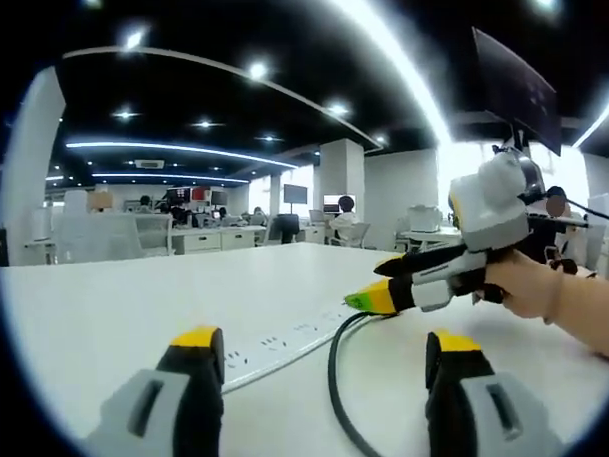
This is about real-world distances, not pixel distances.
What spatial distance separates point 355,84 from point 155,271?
346.0 cm

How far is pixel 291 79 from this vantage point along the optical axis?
2.628 m

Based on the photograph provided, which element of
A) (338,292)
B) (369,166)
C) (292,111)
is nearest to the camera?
(338,292)

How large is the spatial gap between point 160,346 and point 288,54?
3.055 m

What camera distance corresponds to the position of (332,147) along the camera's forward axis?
4630 mm

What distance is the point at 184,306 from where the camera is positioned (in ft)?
0.859

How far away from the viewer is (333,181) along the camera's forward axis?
4638 mm

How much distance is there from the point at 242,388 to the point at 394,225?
5541 mm

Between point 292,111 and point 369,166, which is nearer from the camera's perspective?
point 292,111

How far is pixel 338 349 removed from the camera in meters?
0.180

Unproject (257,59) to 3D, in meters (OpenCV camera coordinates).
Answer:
(-0.684, -2.264, 2.116)

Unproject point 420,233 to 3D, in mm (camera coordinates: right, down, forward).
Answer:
(1169, 48, 1910)

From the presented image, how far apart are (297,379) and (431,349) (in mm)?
108

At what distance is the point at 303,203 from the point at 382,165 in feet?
8.687

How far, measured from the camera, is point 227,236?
86.60 inches

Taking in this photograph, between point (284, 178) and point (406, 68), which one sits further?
point (284, 178)

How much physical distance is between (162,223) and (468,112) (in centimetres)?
481.9

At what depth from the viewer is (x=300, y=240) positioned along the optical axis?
121.25 inches

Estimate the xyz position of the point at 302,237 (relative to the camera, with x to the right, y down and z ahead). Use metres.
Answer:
(-0.028, 0.129, 3.037)

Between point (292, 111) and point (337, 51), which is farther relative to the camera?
point (292, 111)

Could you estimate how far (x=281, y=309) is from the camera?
0.277m

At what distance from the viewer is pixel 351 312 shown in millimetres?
262

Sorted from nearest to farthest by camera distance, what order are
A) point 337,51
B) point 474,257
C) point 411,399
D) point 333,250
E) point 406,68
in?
point 411,399 → point 474,257 → point 333,250 → point 406,68 → point 337,51
